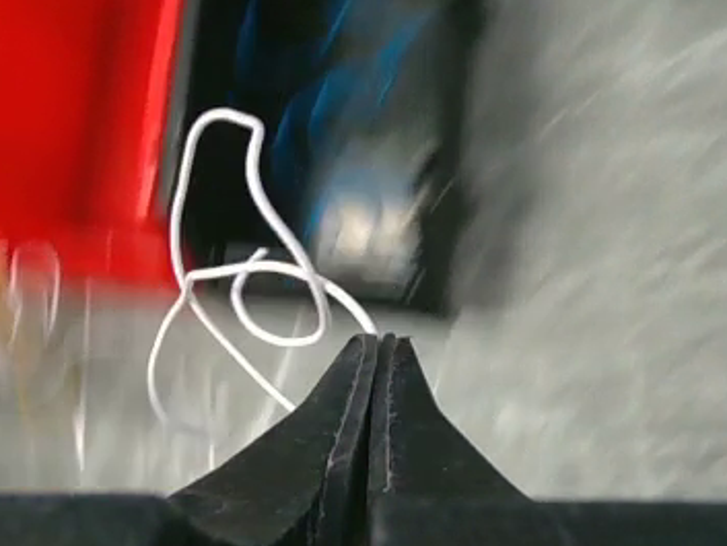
Between the spot at pixel [143, 40] and the spot at pixel [112, 237], which is nearer the lens? the spot at pixel [112, 237]
is the spot at pixel [670, 196] more distant from the lens than the spot at pixel [272, 421] no
What depth would a depth sensor at the camera report for the spot at pixel [17, 233]? 16.4in
The spot at pixel [598, 147] — depth? 13.6in
The spot at pixel [161, 371] is how far from the camera? 16.4in
dist the spot at pixel [143, 40] to the spot at pixel [272, 421]? 8.4in
